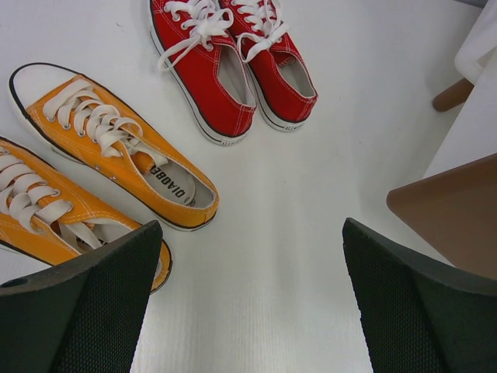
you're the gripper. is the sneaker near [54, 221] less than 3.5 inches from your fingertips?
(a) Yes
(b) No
(b)
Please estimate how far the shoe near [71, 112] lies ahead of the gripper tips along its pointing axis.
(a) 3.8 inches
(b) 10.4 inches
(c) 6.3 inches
(c)
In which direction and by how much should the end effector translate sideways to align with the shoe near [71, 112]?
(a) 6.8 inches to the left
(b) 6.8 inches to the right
(a)
